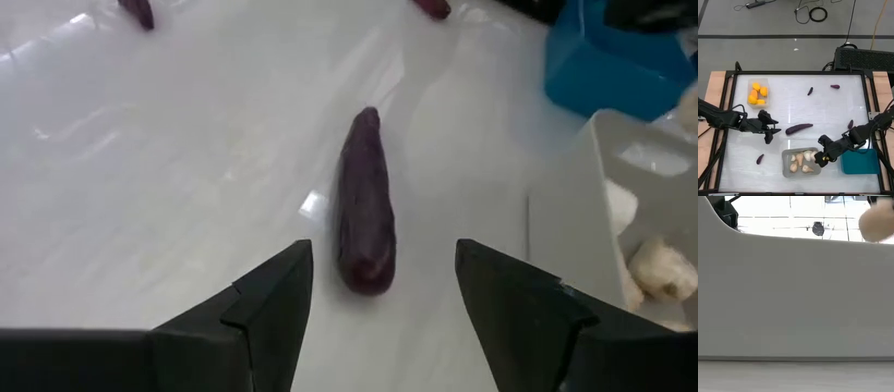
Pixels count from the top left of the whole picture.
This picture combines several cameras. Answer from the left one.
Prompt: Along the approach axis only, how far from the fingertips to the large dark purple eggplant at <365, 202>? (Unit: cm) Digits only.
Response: 9.8

